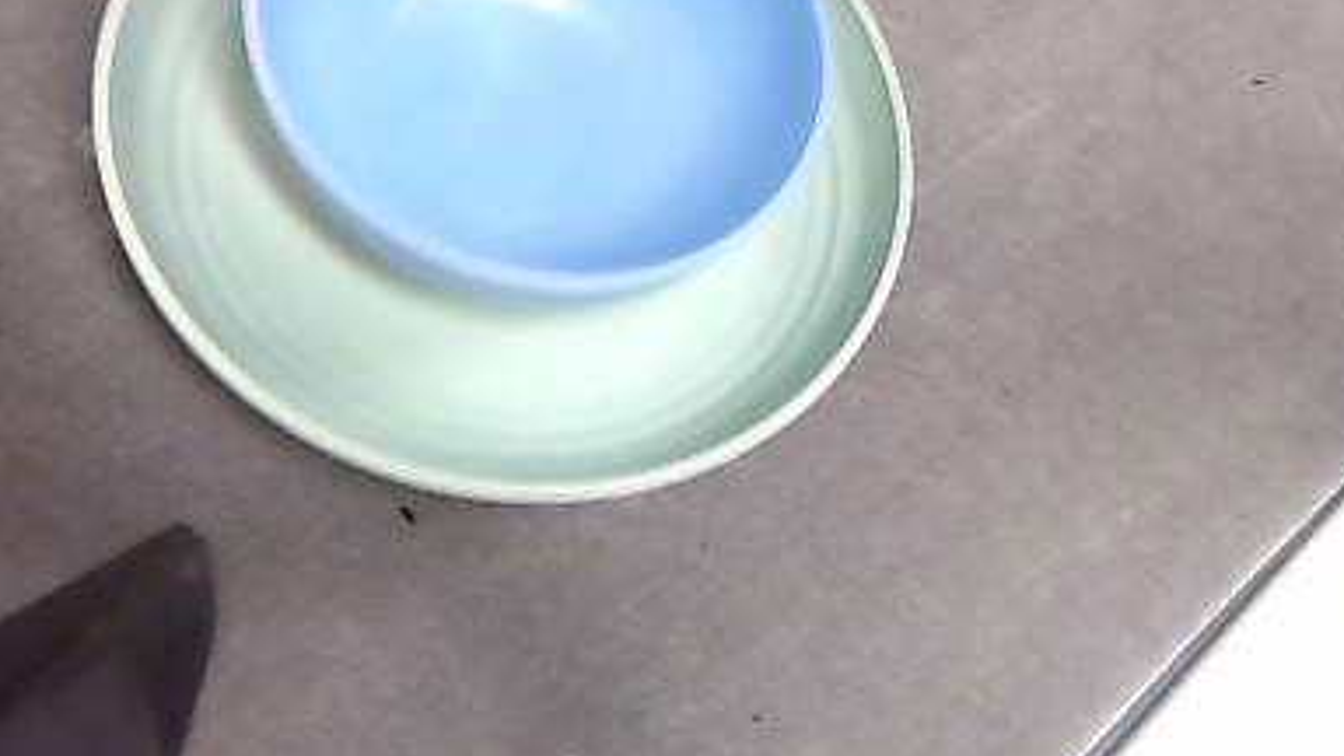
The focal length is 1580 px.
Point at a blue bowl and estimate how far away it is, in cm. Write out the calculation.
Location: (537, 22)
Opposite edges: (246, 38), (827, 38)
Size in the image = 827 - 246 = 581 px
True size ≈ 14.7 cm
Depth = focal length * true size / size in the image = 1580 * 14.7 / 581 = 40.0 cm
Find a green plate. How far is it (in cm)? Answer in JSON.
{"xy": [474, 397], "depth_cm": 39.7}
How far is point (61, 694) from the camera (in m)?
0.100
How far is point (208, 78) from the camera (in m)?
0.413
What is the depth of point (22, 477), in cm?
37.6
